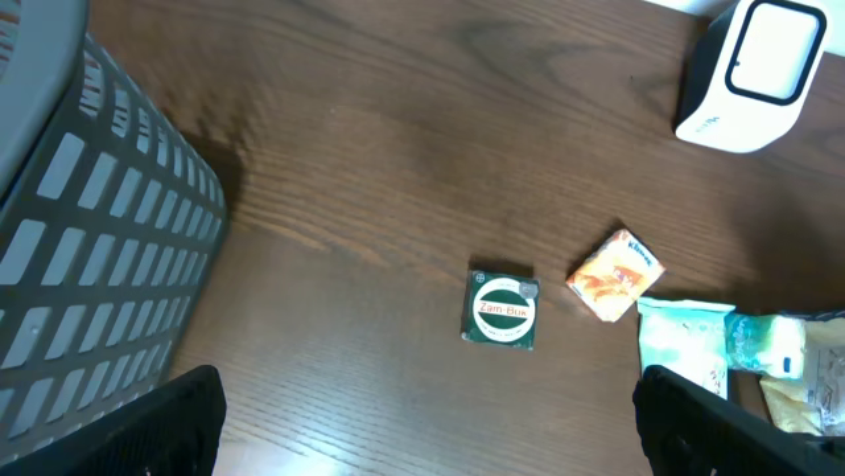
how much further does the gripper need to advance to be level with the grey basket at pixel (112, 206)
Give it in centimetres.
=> 12.6 centimetres
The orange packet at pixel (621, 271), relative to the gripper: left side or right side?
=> right
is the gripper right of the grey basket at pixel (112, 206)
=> yes
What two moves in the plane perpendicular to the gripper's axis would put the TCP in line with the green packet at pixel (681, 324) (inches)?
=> right by 9.2 inches, then down by 6.7 inches
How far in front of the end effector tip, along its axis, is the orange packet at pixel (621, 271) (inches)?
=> 10.5 inches
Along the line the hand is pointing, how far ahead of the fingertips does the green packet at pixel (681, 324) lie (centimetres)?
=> 24.4 centimetres
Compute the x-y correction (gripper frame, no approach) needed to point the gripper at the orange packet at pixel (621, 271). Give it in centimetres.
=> right by 17.9 centimetres, then down by 12.6 centimetres
